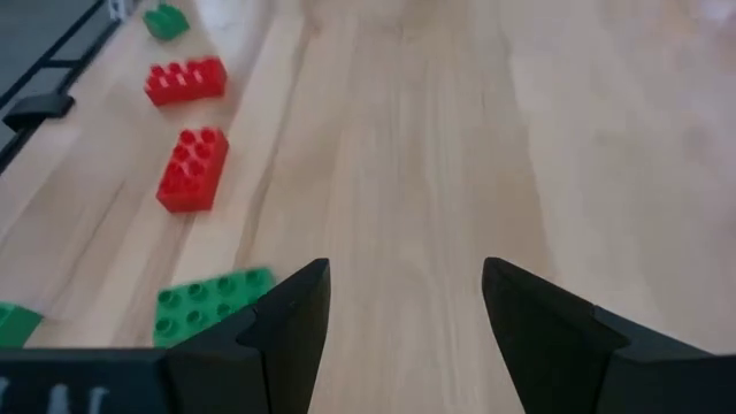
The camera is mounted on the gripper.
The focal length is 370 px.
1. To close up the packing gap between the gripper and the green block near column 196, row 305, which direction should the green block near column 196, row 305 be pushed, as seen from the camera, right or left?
right
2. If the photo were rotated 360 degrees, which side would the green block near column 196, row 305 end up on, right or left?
left
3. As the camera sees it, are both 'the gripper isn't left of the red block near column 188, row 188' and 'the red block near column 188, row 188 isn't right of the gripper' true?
yes
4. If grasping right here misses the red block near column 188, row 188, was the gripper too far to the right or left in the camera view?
right
